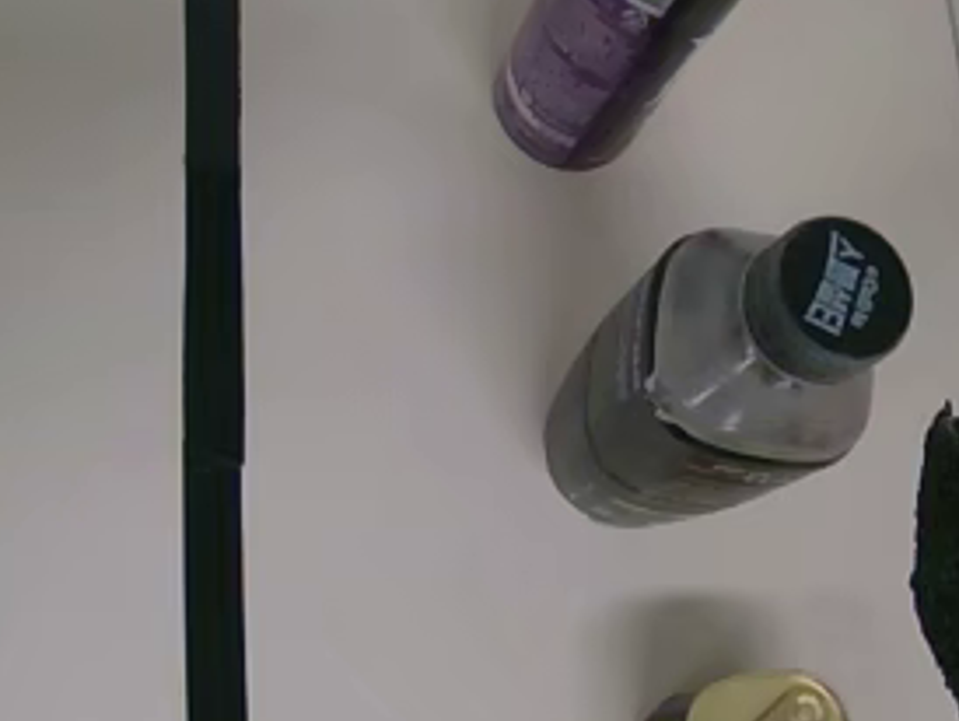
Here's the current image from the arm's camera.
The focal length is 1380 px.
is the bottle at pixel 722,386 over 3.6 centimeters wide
Yes.

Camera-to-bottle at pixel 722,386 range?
It's about 36.3 centimeters away.

